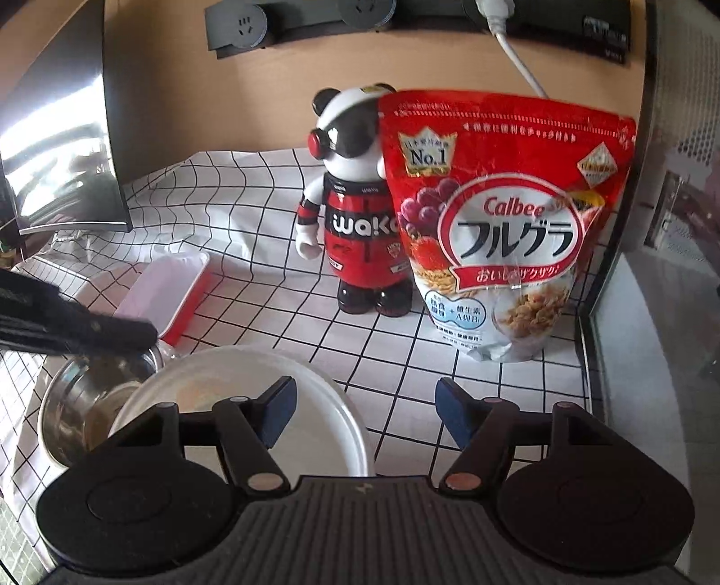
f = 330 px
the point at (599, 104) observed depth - 24.1 cm
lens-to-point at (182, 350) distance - 36.1 cm
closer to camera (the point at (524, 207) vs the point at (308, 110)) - The point at (524, 207)
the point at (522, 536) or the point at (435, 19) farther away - The point at (435, 19)
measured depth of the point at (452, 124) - 22.3 cm
